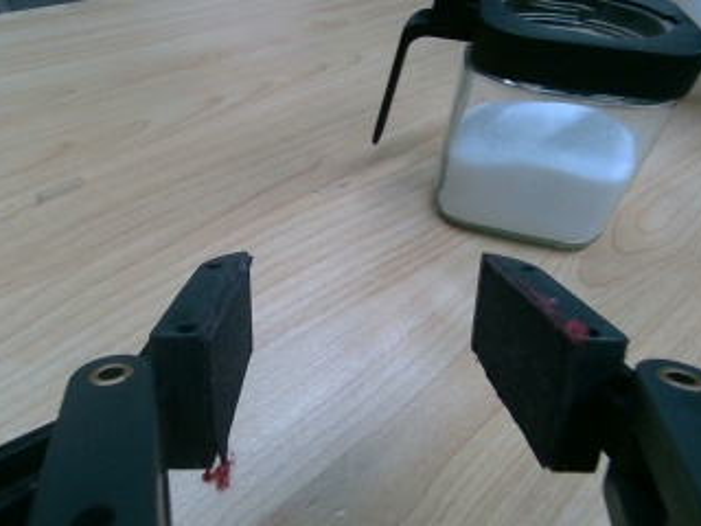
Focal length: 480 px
larger camera distance the spot at pixel 125,126 or the spot at pixel 373,60:
The spot at pixel 373,60.
the spot at pixel 550,316 to the spot at pixel 270,275 straight line:
12.3 cm.
3D dist the spot at pixel 125,126 to the spot at pixel 152,150:
3.1 cm.
front-most of the spot at pixel 550,316, the spot at pixel 331,476:
The spot at pixel 550,316.
distance from camera to the spot at pixel 152,150:
23.9 cm.
camera range to the spot at pixel 270,275:
18.2 cm.
